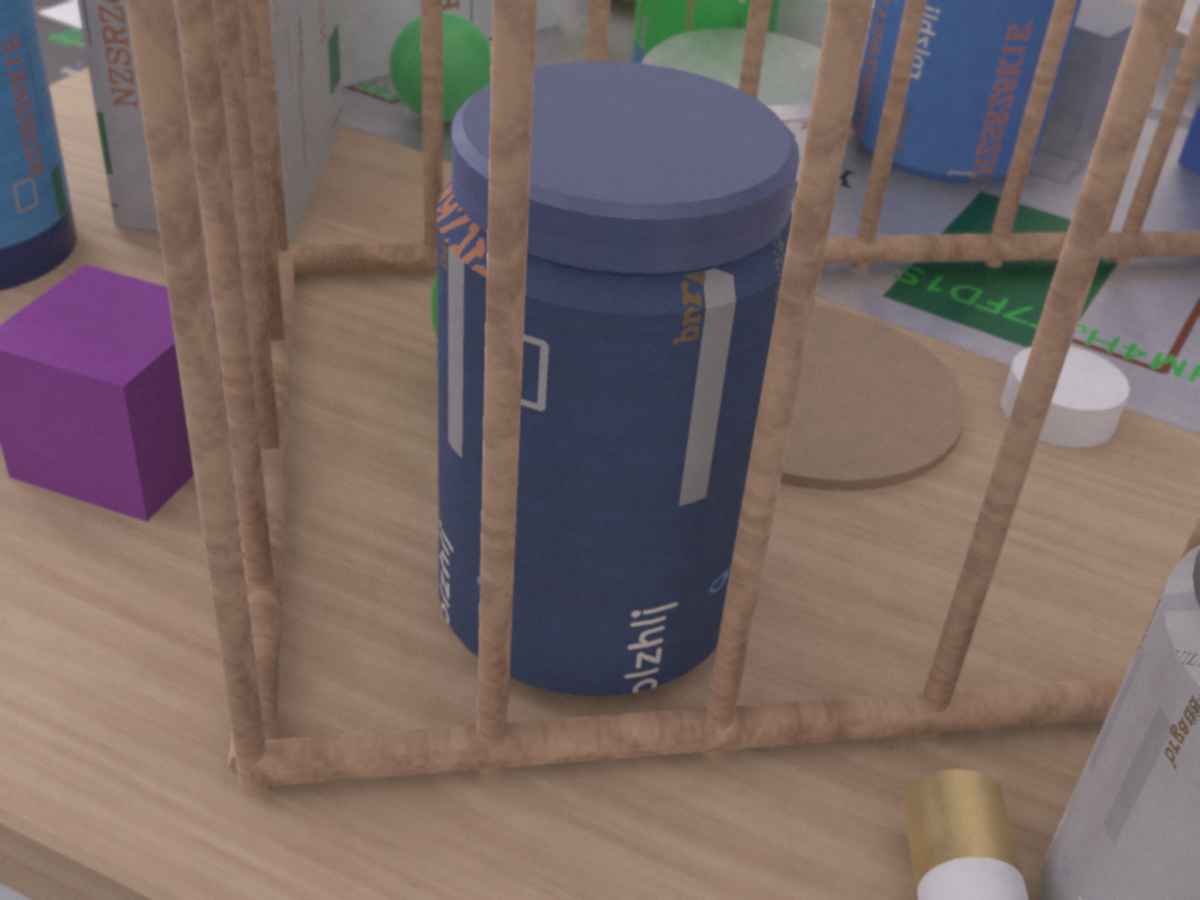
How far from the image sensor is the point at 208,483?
0.24 metres

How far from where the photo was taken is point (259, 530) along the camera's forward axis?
315 mm

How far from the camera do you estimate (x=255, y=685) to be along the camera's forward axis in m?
0.27

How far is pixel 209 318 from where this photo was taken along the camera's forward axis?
22.0 centimetres

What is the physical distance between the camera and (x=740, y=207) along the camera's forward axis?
247 millimetres

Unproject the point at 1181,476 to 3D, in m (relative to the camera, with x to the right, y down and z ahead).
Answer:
(0.172, 0.008, 0.404)

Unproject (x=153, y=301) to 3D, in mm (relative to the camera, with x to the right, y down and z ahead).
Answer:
(-118, -39, 361)

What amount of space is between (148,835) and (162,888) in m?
0.01

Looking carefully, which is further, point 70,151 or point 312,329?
point 70,151

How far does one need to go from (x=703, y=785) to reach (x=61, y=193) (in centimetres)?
29.3

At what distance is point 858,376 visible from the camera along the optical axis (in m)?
0.43

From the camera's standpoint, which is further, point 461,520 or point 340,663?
point 340,663

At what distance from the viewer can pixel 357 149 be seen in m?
0.54

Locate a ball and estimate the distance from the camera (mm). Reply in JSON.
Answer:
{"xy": [457, 64], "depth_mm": 532}

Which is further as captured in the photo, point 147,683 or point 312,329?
point 312,329

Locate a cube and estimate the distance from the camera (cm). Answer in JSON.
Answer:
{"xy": [96, 394], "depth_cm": 33.6}

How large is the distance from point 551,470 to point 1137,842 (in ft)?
0.42

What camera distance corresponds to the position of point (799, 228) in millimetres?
226

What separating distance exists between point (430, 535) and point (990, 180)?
306 mm
